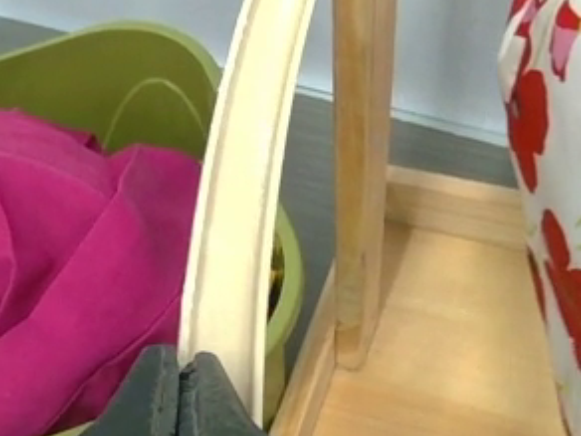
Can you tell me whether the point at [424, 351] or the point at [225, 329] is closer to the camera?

That's the point at [225, 329].

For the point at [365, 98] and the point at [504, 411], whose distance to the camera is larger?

The point at [504, 411], it's more distant.

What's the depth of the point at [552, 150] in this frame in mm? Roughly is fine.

The point at [552, 150] sits about 295 mm away.

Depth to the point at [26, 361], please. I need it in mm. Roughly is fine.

Around 393 mm.

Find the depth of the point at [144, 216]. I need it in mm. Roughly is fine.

It's 461 mm away.

